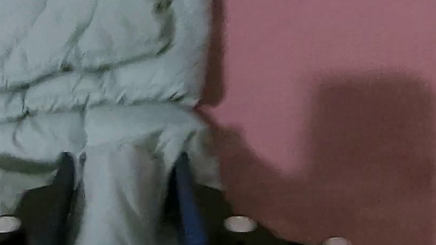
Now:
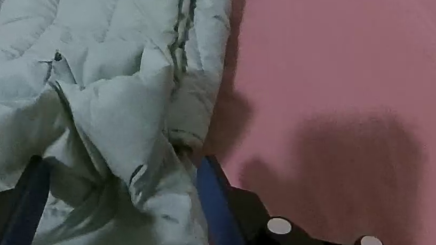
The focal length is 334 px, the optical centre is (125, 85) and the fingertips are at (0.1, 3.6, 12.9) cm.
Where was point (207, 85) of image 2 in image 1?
[197, 38]
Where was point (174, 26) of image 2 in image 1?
out of view
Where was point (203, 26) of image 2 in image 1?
out of view
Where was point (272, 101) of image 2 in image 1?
[268, 49]
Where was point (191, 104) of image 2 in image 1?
[184, 57]
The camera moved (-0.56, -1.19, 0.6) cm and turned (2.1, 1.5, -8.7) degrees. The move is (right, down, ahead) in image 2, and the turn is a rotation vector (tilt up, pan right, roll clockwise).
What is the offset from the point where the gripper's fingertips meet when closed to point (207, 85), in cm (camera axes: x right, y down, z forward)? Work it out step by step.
In image 1: (197, 38)
Lens distortion: small
Corrected for the turn = (197, 38) rotated by (-2.1, -1.5, 8.7) degrees = (193, 61)
Parallax in y = 61 - 85 = -24 px
Pixels from centre = 61 - 85 = -24 px
Depth = (focal length × move down - pixels from centre × move ahead) / parallax = (334 × (-1.19) - (-24) × 0.6) / (-24) = (-397.46 - (-14.4)) / (-24) = -383.06 / (-24) = 16.0 cm
Right of the camera = (x - centre x) × depth / focal length = (207 - 125) × 16.0 / 334 = 3.9 cm
Down from the camera = (y - centre y) × depth / focal length = (85 - 85) × 16.0 / 334 = 0.0 cm
From the fingertips = (right, down, depth) - fingertips = (3.9, 0.0, 16.0) - (0.1, 3.6, 12.9) = (3.8, -3.6, 3.1) cm
Between the fingers? no
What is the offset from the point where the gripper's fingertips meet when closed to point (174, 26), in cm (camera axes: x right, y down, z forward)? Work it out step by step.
In image 1: out of view, so can't triangulate
Estimated depth ≈ 18.2 cm
Right of the camera = (x - centre x) × depth / focal length = (174 - 125) × 18.2 / 334 = 2.7 cm
Down from the camera = (y - centre y) × depth / focal length = (26 - 85) × 18.2 / 334 = -3.2 cm
From the fingertips = (right, down, depth) - fingertips = (2.7, -3.2, 18.2) - (0.1, 3.6, 12.9) = (2.6, -6.8, 5.3) cm
Between the fingers? no
